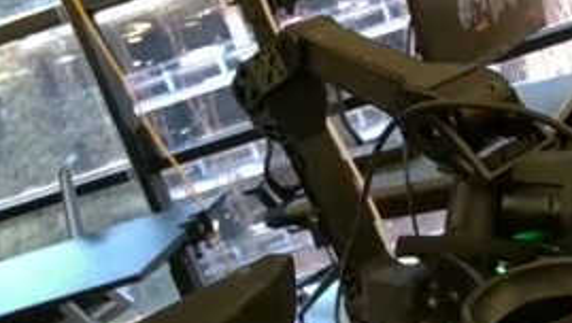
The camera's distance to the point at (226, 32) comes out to 3.41 m.
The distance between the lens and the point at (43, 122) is 3.66 m.
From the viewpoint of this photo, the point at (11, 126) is 3.69 m away.
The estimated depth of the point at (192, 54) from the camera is 3.46 m.
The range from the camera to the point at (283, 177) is 3.35 m.
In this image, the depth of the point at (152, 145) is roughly 3.59 m.
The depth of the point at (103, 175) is 3.65 m.
